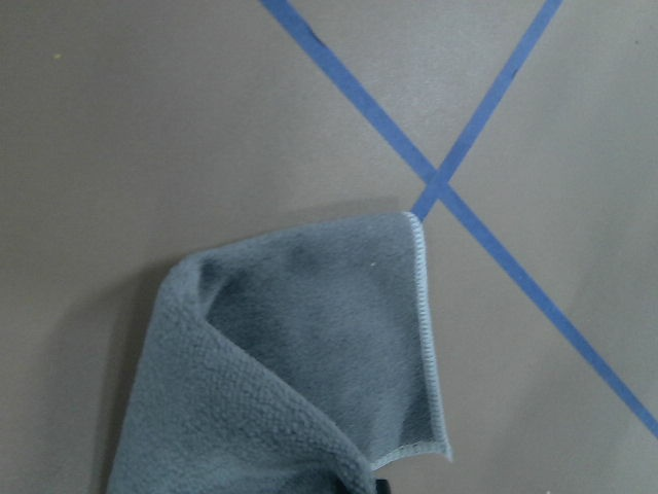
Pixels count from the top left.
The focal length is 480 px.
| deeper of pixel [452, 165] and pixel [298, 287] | pixel [452, 165] |
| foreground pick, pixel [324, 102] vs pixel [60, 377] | pixel [60, 377] |
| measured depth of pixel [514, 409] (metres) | 0.295 |
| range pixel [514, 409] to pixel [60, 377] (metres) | 0.250 |
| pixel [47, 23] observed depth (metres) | 0.168 |
